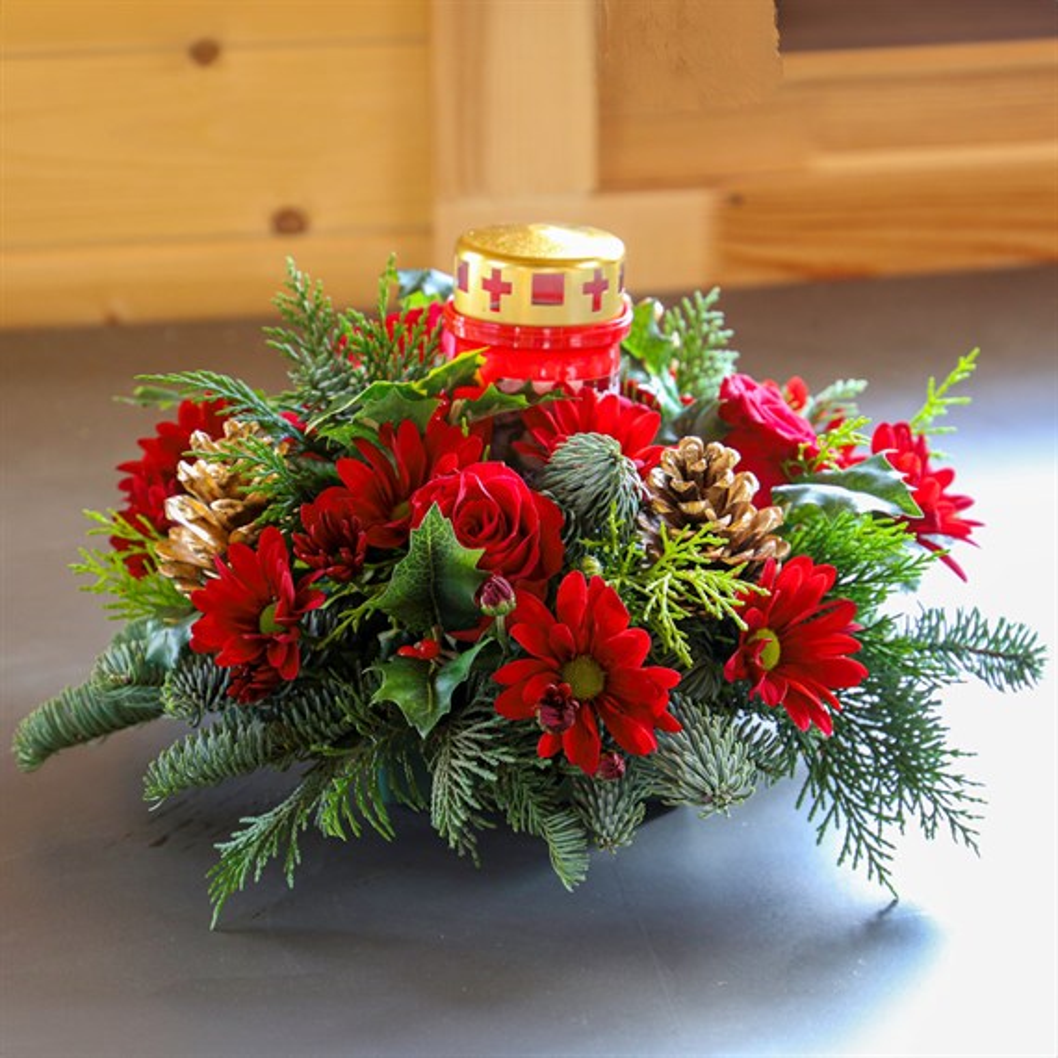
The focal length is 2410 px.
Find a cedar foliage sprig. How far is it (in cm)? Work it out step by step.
Pixel: (672, 585)
Edge pixels: (587, 546), (741, 619)
Apparent size = √((741 - 587)² + (619 - 546)²) = 170 px
Real size ≈ 6.1 cm
Depth = focal length · real size / apparent size = 2410 · 6.1 / 170 = 86.5 cm
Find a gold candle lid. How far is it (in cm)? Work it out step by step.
Pixel: (539, 275)
Edge pixels: (455, 273), (622, 277)
Apparent size = √((622 - 455)² + (277 - 273)²) = 167 px
Real size ≈ 6.2 cm
Depth = focal length · real size / apparent size = 2410 · 6.2 / 167 = 89.5 cm
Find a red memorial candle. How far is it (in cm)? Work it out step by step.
Pixel: (541, 305)
Edge pixels: (455, 277), (626, 335)
Apparent size = √((626 - 455)² + (335 - 277)²) = 181 px
Real size ≈ 6.7 cm
Depth = focal length · real size / apparent size = 2410 · 6.7 / 181 = 89.2 cm
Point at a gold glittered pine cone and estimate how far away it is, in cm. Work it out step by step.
Pixel: (208, 511)
Edge pixels: (182, 591), (238, 422)
Apparent size = √((238 - 182)² + (591 - 422)²) = 178 px
Real size ≈ 6.7 cm
Depth = focal length · real size / apparent size = 2410 · 6.7 / 178 = 90.7 cm
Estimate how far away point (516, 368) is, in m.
0.907
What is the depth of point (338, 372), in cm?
91.5
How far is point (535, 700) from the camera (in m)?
0.829
